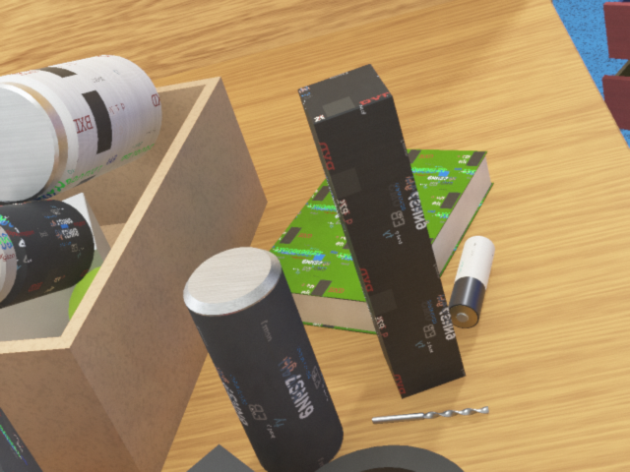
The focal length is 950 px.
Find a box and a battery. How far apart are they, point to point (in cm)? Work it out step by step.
Box: pixel (384, 225), depth ≈ 50.4 cm
Battery: pixel (471, 282), depth ≈ 61.0 cm
Gap in the image plane ≈ 7.3 cm
Depth gap = 61.0 - 50.4 = 10.6 cm
Total distance = sqrt(gap in the image plane^2 + depth gap^2) = sqrt(7.3^2 + 10.6^2) = 12.9 cm
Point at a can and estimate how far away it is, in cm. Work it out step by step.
Pixel: (265, 359)
Edges: (221, 382), (309, 343)
Size in pixels = sqrt((309 - 221)^2 + (382 - 343)^2) = 96 px
Physical size ≈ 5.2 cm
Distance from the camera = focal length * physical size / size in pixels = 950 * 5.2 / 96 = 51.5 cm
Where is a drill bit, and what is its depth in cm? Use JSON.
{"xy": [427, 415], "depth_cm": 55.2}
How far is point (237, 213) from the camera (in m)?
0.736
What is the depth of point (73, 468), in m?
0.568
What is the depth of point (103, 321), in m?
0.536
